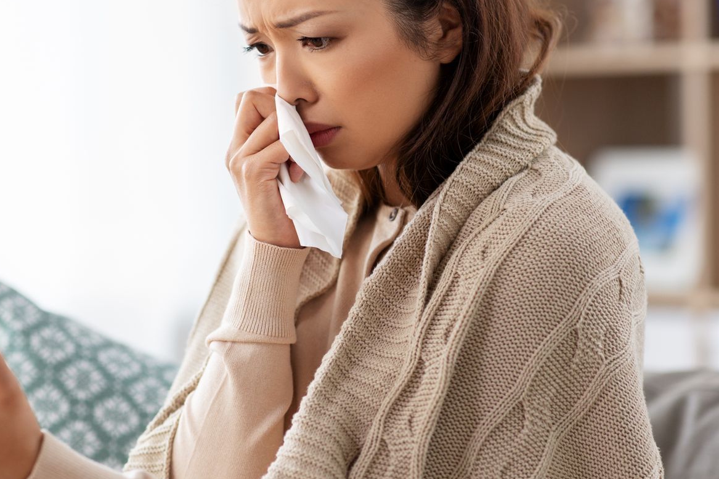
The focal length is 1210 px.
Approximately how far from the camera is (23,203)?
2307mm

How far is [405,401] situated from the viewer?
117cm

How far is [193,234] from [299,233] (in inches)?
59.3

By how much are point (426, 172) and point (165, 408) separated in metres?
0.41

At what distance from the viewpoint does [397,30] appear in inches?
48.5

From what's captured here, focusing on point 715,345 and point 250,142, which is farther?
point 715,345

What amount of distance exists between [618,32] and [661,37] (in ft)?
0.39

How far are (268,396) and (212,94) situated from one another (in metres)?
1.62

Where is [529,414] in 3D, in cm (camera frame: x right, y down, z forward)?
(16, 16, 115)

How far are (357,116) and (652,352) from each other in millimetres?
2237

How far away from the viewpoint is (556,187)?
1233 mm

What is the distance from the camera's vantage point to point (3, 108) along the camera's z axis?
2266 millimetres

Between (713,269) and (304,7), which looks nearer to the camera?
(304,7)

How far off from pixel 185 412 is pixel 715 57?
7.38ft

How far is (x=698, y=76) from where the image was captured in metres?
3.21

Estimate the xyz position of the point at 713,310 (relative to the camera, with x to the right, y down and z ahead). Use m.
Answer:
(0.92, 0.18, 3.25)

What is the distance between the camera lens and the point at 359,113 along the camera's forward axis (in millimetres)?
1255

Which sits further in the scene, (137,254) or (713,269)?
(713,269)

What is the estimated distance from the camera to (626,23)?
11.3 ft

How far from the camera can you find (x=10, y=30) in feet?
7.48

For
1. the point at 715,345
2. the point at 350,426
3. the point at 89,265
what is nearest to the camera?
the point at 350,426

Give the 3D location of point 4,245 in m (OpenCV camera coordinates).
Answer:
(-0.68, 0.01, 2.27)

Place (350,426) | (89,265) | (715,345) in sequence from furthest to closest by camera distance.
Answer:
1. (715,345)
2. (89,265)
3. (350,426)
